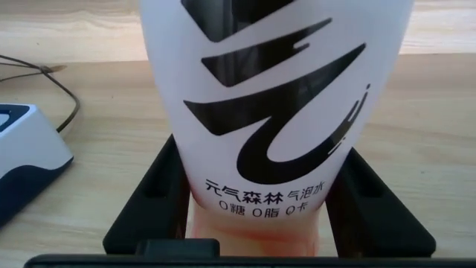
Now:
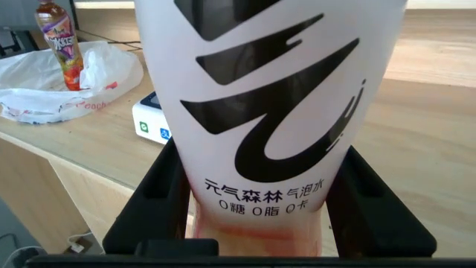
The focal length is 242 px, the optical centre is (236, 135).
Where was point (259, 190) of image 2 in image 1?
moved
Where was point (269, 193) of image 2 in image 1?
moved
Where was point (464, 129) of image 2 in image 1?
[431, 108]
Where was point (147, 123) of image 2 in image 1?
out of view
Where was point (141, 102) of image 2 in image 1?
out of view
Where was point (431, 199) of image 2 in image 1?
[457, 254]
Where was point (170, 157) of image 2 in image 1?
on the gripper
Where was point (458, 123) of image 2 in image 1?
[421, 101]
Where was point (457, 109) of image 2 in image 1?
[409, 82]
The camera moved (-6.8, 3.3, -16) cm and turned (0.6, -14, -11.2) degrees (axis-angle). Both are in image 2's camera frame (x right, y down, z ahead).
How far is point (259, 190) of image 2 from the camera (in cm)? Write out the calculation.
In image 1: it moved, so can't triangulate
Estimated depth ≈ 7.5 cm
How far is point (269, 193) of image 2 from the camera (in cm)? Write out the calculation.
In image 1: it moved, so can't triangulate
Estimated depth ≈ 7.6 cm
